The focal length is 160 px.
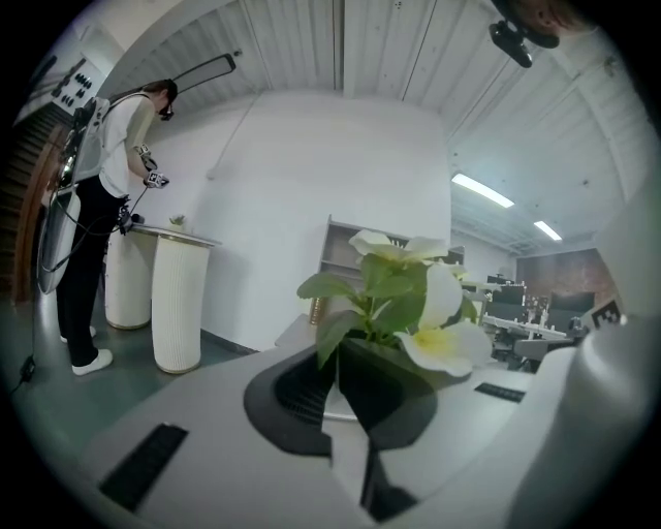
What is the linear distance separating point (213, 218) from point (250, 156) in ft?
1.87

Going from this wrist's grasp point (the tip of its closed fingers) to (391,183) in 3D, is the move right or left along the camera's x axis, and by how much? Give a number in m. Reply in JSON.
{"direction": "right", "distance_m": 0.416}

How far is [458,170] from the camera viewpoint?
54.64 inches

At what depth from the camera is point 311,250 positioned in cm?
96.6

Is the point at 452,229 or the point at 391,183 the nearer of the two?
the point at 391,183

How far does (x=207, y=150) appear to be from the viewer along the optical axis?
1031mm

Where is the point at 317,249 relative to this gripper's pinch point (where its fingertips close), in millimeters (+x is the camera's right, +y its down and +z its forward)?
(-96, -143, 855)

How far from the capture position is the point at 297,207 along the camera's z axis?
3.225ft

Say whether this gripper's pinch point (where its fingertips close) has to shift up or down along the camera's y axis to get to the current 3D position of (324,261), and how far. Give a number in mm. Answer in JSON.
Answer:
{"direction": "up", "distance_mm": 63}

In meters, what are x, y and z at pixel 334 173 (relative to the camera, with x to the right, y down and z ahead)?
(0.017, -0.633, 0.996)

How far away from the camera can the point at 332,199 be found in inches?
38.73

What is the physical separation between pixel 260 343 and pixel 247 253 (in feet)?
2.02

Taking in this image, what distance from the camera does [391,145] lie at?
1.01 meters

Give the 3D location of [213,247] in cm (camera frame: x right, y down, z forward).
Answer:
(-86.1, -11.9, 97.4)

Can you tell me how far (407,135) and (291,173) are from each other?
1021 mm

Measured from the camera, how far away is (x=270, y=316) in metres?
0.95

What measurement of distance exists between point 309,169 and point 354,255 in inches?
26.98

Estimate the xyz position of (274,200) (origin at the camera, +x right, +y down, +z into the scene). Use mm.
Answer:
(-392, -430, 988)

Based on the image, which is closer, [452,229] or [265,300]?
[265,300]

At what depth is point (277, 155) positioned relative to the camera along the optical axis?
1.01 m

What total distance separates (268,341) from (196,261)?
0.66 m

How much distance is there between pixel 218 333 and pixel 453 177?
2.84 meters

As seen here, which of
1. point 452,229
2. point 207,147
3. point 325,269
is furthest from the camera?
point 452,229

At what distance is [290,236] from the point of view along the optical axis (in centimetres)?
97.2

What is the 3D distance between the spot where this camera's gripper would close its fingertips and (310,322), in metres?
0.72

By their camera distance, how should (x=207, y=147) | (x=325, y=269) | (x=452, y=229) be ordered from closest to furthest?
(x=325, y=269) < (x=207, y=147) < (x=452, y=229)

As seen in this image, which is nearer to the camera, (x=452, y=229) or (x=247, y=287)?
(x=247, y=287)
